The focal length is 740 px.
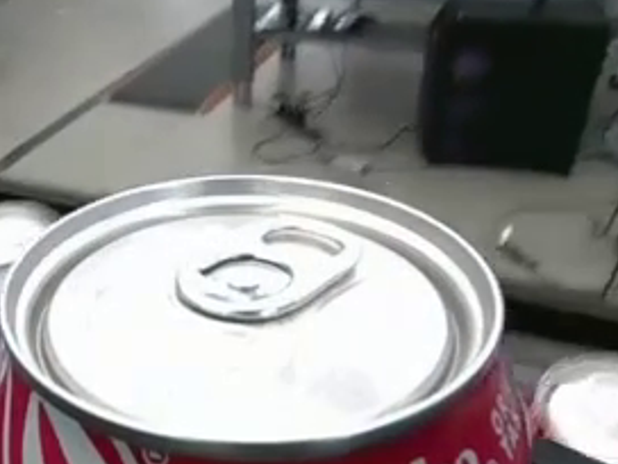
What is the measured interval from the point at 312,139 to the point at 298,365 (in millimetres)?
2650

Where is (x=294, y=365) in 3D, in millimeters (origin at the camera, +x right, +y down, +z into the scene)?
(-2, 14, 78)

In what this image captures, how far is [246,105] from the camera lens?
294.3 cm

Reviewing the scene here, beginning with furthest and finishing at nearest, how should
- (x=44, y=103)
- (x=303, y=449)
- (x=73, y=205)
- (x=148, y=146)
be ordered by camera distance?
(x=44, y=103) → (x=148, y=146) → (x=73, y=205) → (x=303, y=449)

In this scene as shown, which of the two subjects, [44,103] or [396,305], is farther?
[44,103]

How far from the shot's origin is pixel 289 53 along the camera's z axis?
3.225m

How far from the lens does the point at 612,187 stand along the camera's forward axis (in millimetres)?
2428

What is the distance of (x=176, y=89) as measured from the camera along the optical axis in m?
3.048

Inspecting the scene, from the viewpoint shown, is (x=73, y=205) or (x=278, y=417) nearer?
(x=278, y=417)

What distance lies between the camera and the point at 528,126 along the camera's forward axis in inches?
96.32

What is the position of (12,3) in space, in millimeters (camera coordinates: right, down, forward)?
(-1723, -1336, 4192)

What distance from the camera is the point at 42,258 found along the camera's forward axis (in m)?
0.087

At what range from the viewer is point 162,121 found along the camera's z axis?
2841 millimetres

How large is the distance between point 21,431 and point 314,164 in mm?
2488

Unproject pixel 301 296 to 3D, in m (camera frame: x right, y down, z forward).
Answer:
(-0.001, 0.007, 0.086)

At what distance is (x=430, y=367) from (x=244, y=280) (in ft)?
0.077

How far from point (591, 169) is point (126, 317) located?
2607 millimetres

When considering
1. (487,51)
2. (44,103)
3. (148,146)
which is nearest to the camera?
(487,51)

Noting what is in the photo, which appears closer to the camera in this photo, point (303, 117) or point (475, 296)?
point (475, 296)

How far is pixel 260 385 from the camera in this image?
0.246 ft

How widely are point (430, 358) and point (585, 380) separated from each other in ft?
0.733

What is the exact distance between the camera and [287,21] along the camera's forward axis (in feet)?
9.449

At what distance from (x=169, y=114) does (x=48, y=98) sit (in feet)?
1.806
